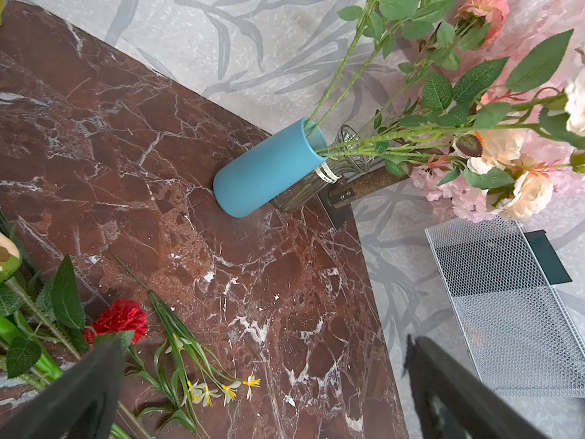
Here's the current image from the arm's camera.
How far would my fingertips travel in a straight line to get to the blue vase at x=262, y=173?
38.8 centimeters
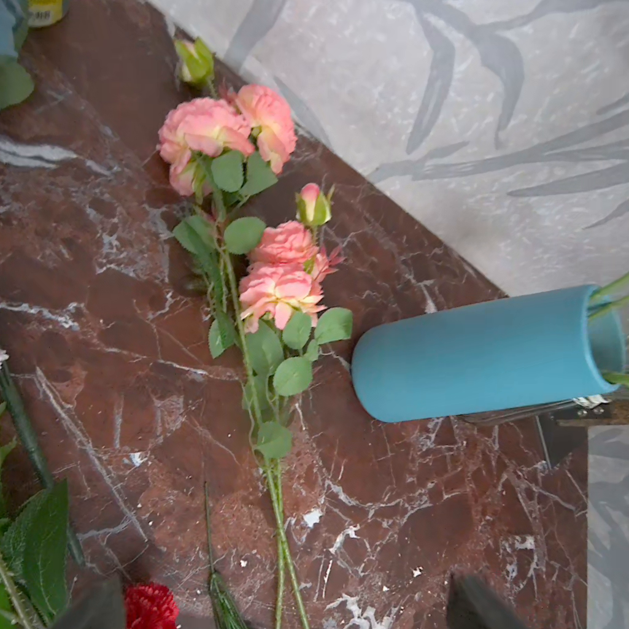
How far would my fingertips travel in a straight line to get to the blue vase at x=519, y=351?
27.3 centimeters
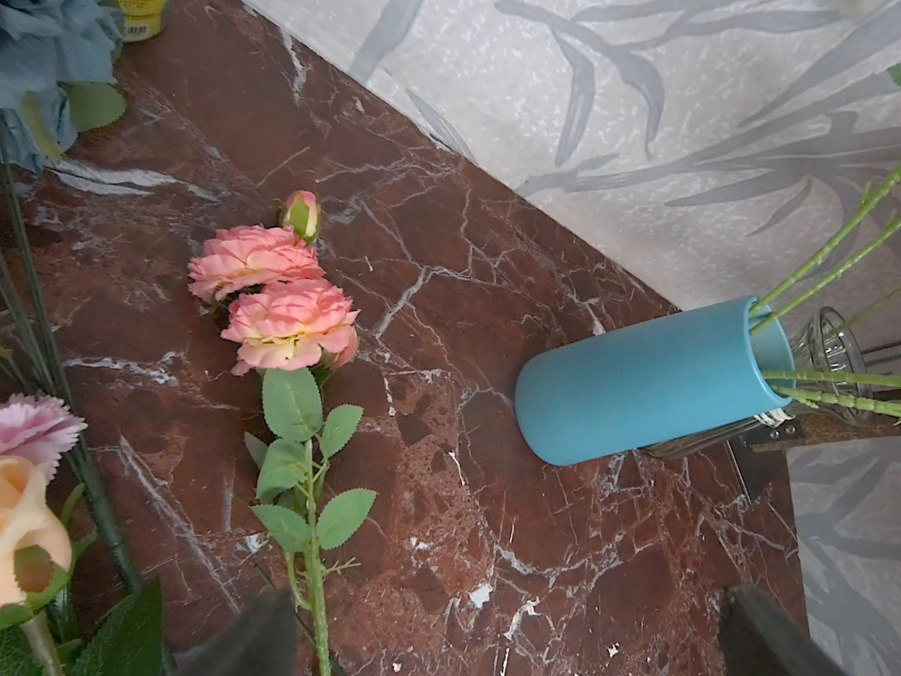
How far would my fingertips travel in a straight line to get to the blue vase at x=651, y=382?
29.2 centimeters
